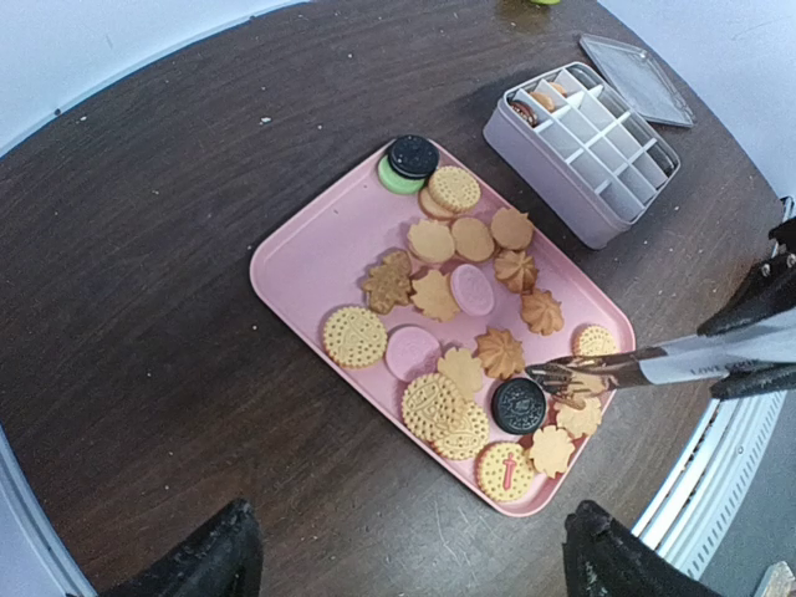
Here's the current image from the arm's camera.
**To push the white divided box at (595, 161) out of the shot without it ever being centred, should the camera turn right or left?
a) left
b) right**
a

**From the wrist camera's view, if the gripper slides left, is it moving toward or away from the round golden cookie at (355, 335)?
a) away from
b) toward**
b

